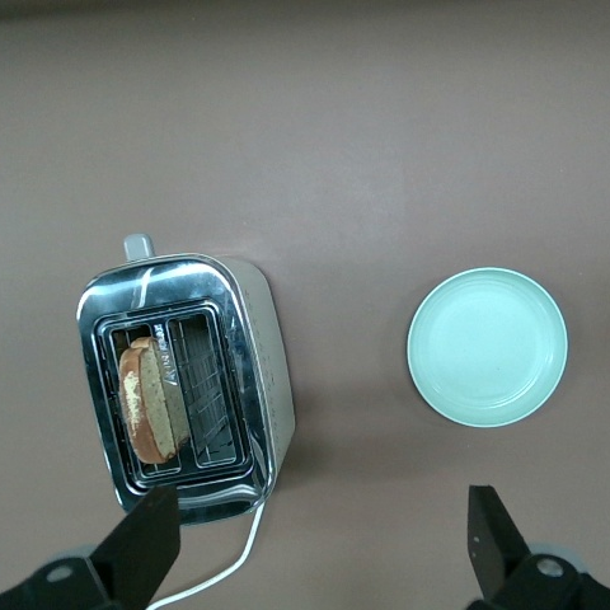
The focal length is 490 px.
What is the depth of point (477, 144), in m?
0.605
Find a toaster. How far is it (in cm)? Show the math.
Location: (206, 308)
Opposite edges: (163, 256), (217, 518)
Size in the image = √((217 − 163)² + (518 − 256)²) = 268 px
Physical size ≈ 24.4 cm
Distance = focal length × physical size / size in the image = 490 × 24.4 / 268 = 44.6 cm
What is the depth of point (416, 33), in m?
0.594
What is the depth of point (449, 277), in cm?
61.8
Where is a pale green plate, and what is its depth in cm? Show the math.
Location: (488, 329)
Opposite edges: (408, 347), (567, 347)
Size in the image = 567 − 408 = 159 px
Physical size ≈ 19.7 cm
Distance = focal length × physical size / size in the image = 490 × 19.7 / 159 = 60.7 cm
